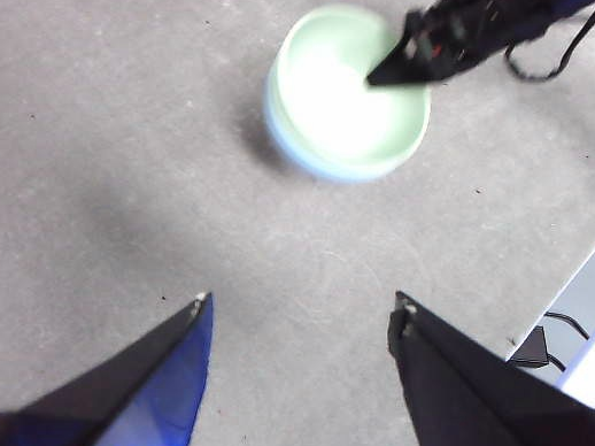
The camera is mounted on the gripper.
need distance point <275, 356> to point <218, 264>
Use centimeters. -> 10.1 cm
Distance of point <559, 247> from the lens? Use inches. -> 22.1 in
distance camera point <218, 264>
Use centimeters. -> 50.1 cm
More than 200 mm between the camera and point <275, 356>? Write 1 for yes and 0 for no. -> 1
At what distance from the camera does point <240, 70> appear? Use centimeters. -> 60.9 cm
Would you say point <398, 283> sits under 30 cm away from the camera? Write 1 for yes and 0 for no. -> 0
